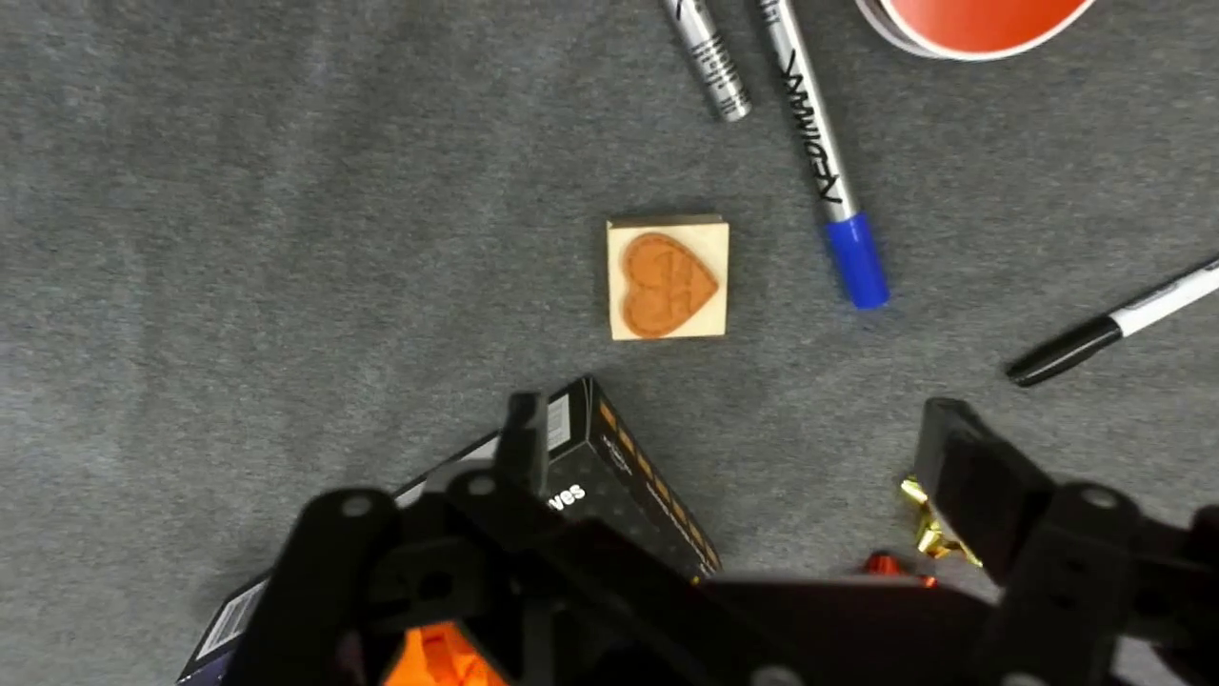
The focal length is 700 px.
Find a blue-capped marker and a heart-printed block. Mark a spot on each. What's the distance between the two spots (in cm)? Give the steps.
Blue-capped marker: at (849, 230), depth ≈ 30.6 cm
Heart-printed block: at (670, 279), depth ≈ 30.5 cm
Gap across the image ≈ 8.1 cm
Depth gap = 30.6 − 30.5 = 0.1 cm
Distance = √(gap across the image² + depth gap²) = √(8.1² + 0.1²) = 8.1 cm
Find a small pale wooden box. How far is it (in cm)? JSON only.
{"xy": [696, 230], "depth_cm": 30.0}
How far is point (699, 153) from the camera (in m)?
0.30
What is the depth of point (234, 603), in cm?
36.7
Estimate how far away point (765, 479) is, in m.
0.38
